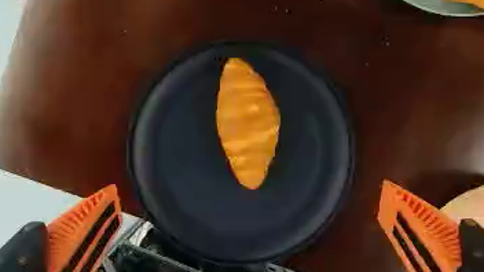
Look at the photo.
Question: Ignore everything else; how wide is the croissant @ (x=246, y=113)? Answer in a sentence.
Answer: The span of the croissant @ (x=246, y=113) from edge to edge is 6.5 cm.

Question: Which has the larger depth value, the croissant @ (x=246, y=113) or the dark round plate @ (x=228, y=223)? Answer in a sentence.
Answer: Checking the croissant @ (x=246, y=113) against the dark round plate @ (x=228, y=223), the farther from the camera turns out to be the dark round plate.

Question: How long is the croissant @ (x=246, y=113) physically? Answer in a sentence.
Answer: Along its longest axis, the croissant @ (x=246, y=113) measures 12.9 cm.

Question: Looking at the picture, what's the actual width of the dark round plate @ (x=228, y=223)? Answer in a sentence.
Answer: The real width of the dark round plate @ (x=228, y=223) is roughly 24.9 cm.

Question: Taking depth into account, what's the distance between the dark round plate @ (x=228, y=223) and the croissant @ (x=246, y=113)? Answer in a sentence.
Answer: A straight line from the dark round plate @ (x=228, y=223) to the croissant @ (x=246, y=113) would be 13.8 cm long.

